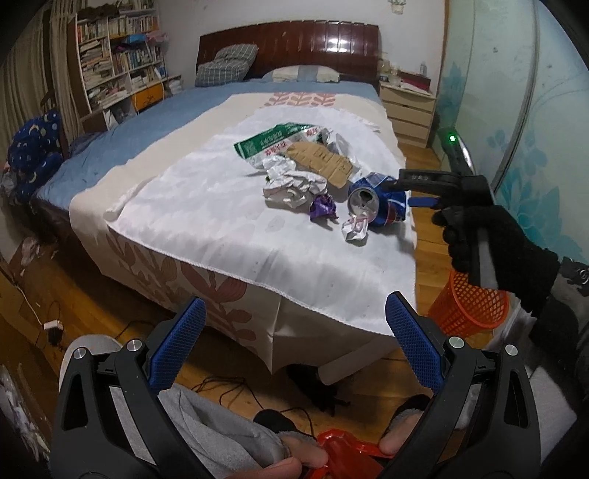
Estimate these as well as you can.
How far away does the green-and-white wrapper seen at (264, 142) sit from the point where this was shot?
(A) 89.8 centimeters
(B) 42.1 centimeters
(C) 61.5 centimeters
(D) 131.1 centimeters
(B) 42.1 centimeters
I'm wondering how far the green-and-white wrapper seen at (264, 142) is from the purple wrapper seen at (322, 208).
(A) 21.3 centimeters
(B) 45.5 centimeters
(A) 21.3 centimeters
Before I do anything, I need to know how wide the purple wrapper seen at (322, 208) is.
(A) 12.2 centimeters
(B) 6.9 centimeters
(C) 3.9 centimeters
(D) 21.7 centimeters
(C) 3.9 centimeters
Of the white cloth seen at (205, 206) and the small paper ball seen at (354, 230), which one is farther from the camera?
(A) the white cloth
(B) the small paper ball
(A) the white cloth
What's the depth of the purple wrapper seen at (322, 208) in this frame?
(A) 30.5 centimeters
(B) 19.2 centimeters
(A) 30.5 centimeters
